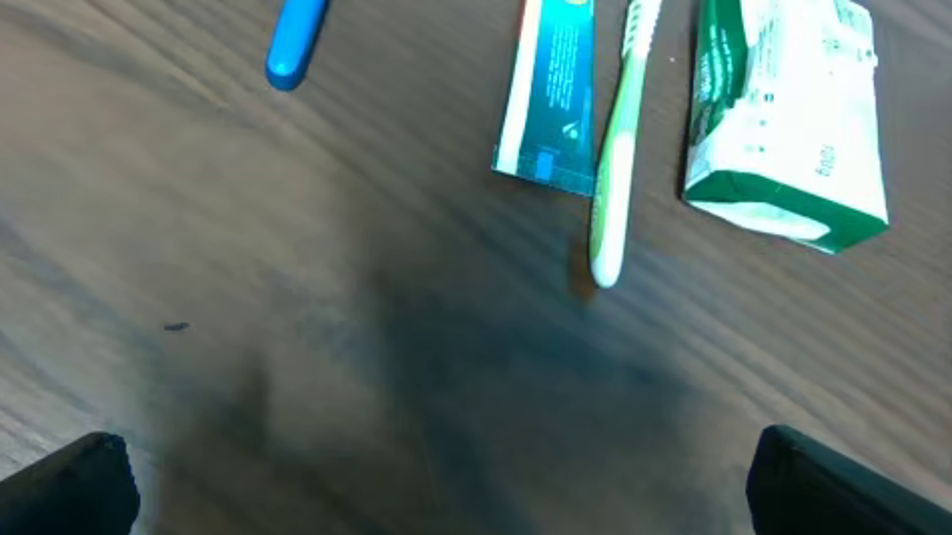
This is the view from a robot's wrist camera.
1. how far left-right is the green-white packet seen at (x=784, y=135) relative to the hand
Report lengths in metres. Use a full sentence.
Taken left-right from the claw, the green-white packet seen at (x=784, y=135) is located 0.105 m to the right.
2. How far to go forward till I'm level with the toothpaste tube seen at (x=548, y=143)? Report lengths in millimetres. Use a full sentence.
Measured along the approach axis, the fingertips are short of the toothpaste tube seen at (x=548, y=143) by 120 mm.
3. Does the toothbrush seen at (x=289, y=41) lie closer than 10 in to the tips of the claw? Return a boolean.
true
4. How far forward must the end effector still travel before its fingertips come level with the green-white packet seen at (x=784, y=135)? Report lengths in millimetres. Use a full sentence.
The gripper's remaining advance to be level with the green-white packet seen at (x=784, y=135) is 111 mm.
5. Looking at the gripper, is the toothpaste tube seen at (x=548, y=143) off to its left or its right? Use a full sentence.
To reach the toothpaste tube seen at (x=548, y=143), the hand has to go right.
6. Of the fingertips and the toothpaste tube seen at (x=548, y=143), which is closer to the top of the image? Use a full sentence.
The toothpaste tube seen at (x=548, y=143) is nearer the top of the image than the fingertips.
